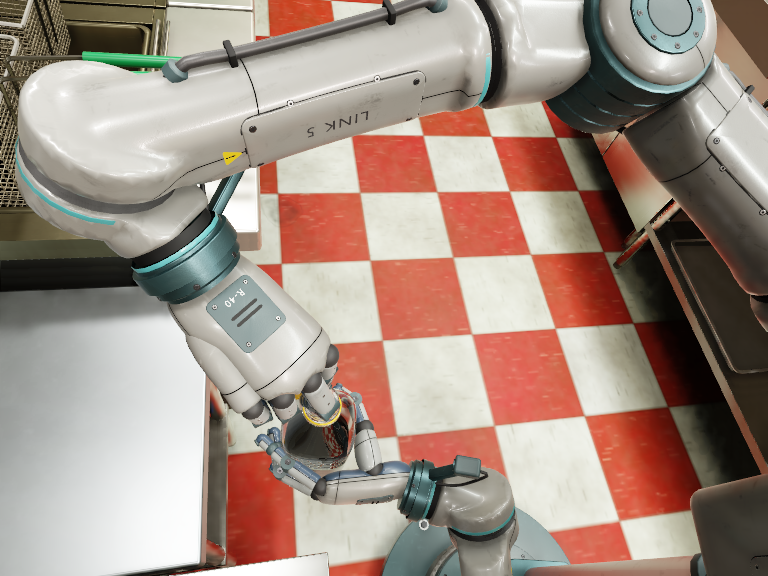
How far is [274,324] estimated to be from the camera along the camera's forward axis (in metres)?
0.32

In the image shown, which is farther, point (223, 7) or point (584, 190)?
point (584, 190)

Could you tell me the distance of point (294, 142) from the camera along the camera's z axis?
0.30 meters

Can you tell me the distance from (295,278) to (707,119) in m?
1.46

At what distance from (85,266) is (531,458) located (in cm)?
129.4

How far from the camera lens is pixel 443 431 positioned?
1518 millimetres

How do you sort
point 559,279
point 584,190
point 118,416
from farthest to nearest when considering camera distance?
point 584,190, point 559,279, point 118,416

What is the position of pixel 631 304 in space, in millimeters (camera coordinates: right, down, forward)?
(902, 60, 1860)

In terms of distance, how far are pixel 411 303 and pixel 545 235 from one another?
0.63 meters

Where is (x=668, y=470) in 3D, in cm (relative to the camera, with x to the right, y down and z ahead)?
(87.2, 55.9, 156.4)

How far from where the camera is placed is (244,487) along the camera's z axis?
1.36 metres

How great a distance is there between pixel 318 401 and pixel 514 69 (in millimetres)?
248

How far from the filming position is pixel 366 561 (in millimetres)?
1316

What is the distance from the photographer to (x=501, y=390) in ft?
5.29

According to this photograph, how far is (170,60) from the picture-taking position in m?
0.26

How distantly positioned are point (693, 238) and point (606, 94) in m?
1.66

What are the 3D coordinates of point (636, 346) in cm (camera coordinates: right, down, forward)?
(87.7, 20.3, 177.2)

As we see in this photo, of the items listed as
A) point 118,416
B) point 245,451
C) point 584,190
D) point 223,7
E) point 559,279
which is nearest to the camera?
point 118,416

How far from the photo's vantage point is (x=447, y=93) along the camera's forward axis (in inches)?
12.49

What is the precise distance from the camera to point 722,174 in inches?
13.29

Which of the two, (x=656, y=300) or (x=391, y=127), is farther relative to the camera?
(x=391, y=127)

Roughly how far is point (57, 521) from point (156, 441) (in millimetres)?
127

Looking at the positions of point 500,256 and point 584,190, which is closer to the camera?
point 500,256
